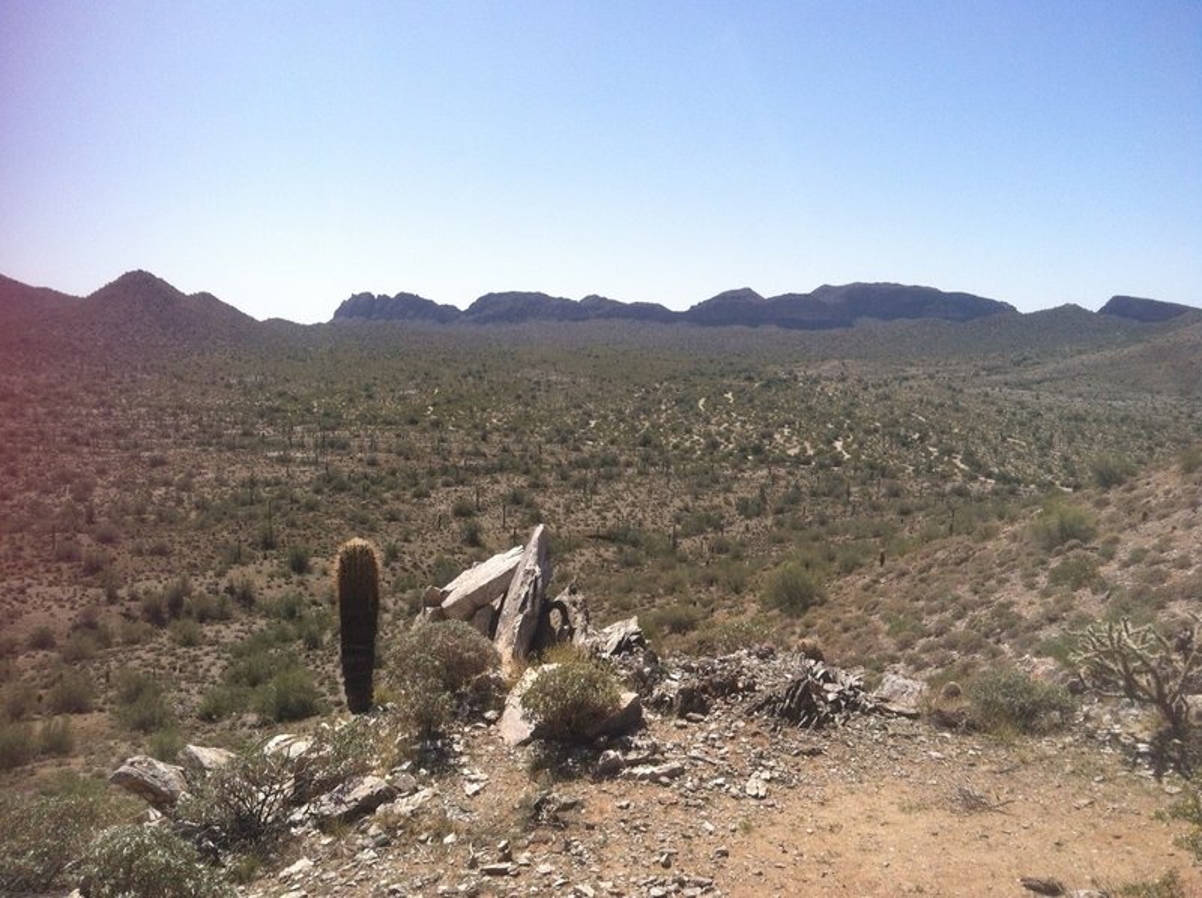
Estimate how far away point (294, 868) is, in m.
7.672
